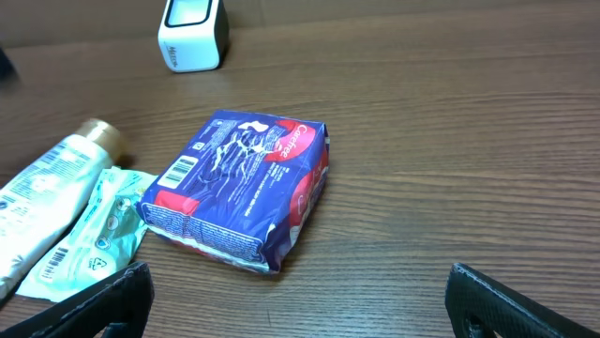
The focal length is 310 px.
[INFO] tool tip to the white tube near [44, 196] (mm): 302
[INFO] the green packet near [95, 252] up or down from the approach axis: down
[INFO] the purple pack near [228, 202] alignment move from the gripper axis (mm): 50 left / 41 down
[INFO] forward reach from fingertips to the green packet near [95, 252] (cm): 11.2
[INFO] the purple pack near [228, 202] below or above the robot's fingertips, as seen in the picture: above
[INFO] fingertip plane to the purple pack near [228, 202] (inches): 4.5
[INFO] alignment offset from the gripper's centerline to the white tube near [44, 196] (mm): 238 left / 71 down
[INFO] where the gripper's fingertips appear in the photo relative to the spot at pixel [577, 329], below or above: above
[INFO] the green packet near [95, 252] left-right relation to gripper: left
